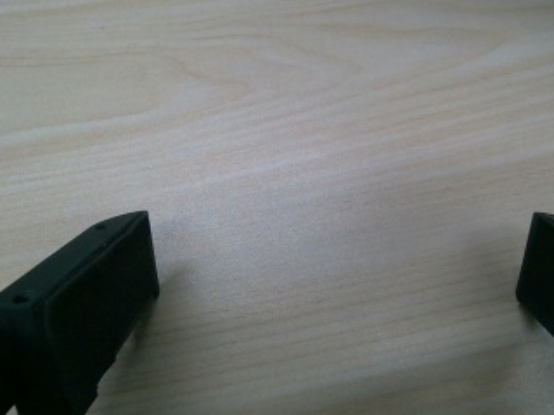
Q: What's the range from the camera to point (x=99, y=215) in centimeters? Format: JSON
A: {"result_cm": 12.4}
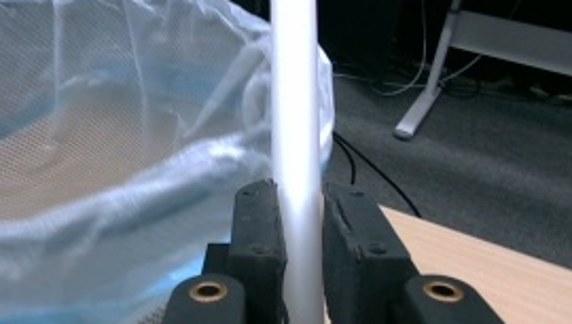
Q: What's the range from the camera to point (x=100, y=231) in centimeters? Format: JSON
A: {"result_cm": 13.7}
